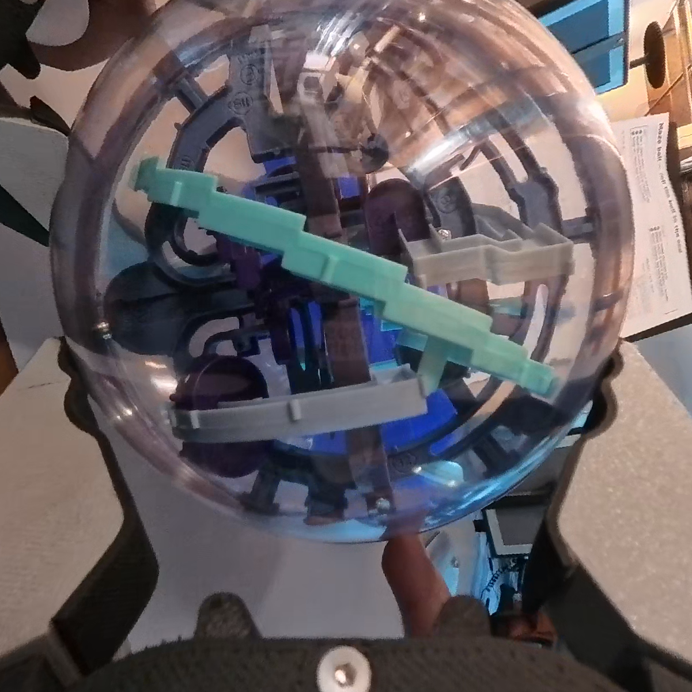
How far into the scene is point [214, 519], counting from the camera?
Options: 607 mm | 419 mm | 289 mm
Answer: 289 mm
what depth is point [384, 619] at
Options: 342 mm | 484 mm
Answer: 484 mm
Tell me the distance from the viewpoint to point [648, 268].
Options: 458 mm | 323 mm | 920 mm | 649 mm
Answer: 649 mm
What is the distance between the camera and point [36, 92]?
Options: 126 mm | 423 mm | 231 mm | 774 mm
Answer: 231 mm
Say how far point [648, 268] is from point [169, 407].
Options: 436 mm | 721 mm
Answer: 721 mm
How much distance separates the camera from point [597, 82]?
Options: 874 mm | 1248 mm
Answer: 874 mm
